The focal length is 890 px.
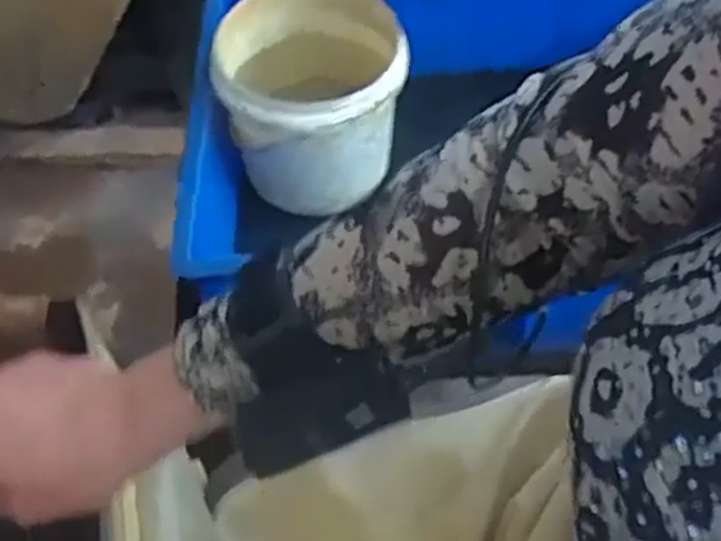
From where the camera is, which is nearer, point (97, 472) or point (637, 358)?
point (637, 358)

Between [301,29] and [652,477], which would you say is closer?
[652,477]

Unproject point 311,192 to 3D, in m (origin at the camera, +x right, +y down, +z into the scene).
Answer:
(-0.043, -0.067, 0.770)

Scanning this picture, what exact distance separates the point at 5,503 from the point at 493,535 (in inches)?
10.12

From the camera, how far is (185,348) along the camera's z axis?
0.412m

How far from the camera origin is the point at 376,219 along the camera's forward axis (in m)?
0.381

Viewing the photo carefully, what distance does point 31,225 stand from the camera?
5.659 feet

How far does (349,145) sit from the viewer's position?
740 millimetres

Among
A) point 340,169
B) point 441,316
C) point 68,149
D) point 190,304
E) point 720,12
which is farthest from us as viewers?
point 68,149

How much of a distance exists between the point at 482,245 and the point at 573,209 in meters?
0.039

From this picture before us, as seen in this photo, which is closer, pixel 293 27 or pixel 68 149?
pixel 293 27

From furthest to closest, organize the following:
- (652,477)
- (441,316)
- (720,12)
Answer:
(441,316) → (720,12) → (652,477)

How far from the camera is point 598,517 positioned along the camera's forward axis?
25.2 cm

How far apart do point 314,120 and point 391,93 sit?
6.9 centimetres

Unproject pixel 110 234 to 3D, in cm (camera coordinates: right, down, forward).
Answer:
(-47.2, -6.7, 166.2)

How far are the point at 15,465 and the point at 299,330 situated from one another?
0.152 meters

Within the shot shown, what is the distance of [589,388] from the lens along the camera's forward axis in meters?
0.276

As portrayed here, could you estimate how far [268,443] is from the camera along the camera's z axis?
1.256ft

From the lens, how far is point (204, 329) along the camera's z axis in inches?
16.27

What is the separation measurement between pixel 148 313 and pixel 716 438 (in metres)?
1.429

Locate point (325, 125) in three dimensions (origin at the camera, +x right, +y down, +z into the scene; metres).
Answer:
(-0.028, -0.116, 0.705)

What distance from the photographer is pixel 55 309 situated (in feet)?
1.650

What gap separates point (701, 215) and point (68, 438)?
29.6 cm
